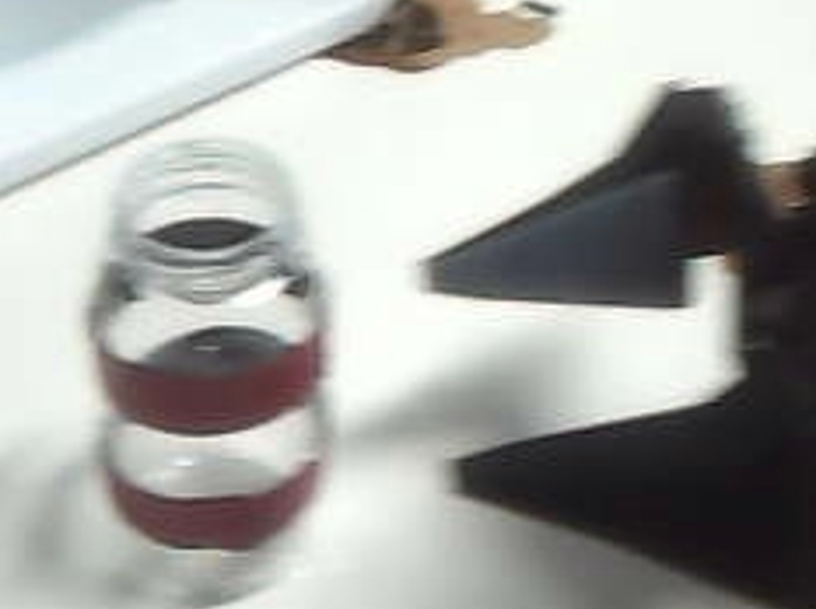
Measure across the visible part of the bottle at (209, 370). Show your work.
True size ≈ 5.7 cm
Edge pixels: (100, 373), (324, 367)
Size in the image = √((324 - 100)² + (373 - 367)²) = 224 px
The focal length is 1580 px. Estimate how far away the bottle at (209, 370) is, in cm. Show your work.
Depth = focal length × true size / size in the image = 1580 × 5.7 / 224 = 40.2 cm
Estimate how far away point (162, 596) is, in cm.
46.1
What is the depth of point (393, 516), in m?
0.48
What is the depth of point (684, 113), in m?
0.41
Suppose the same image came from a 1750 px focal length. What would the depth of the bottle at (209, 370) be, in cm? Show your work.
Depth = focal length × true size / size in the image = 1750 × 5.7 / 224 = 44.5 cm
